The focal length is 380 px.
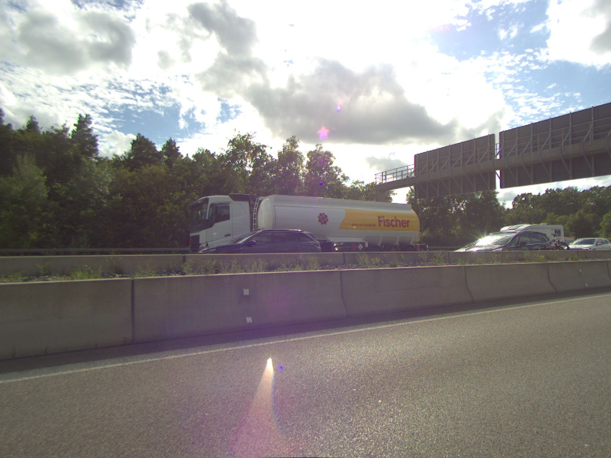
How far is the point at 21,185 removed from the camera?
2784 centimetres

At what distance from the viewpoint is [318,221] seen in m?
19.0

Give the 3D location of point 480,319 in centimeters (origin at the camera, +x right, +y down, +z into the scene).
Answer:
(310, 154, 664)

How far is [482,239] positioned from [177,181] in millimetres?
41306

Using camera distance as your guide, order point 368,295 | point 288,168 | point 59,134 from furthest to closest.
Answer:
point 59,134
point 288,168
point 368,295

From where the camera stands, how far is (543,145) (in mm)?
26338

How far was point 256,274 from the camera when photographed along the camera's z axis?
20.0 ft

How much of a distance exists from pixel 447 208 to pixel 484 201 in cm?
483

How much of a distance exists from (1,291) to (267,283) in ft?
11.4

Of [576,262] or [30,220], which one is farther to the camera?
[30,220]

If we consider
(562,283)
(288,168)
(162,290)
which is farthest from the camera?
(288,168)

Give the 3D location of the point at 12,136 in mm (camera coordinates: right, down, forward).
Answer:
(-35945, -10935, 46341)

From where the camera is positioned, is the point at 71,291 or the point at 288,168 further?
the point at 288,168

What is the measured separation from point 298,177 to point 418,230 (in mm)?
22564

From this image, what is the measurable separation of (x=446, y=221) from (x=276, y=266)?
51.7m

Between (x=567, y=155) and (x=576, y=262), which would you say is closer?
(x=576, y=262)

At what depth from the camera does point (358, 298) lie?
7.02 metres

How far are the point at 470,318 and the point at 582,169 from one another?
23.6m

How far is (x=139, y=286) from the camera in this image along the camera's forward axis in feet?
17.1

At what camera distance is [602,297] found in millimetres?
9226

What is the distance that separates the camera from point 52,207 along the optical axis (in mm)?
28103

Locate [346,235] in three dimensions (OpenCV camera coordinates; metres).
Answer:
(2.17, 0.33, 19.97)

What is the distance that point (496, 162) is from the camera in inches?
1097
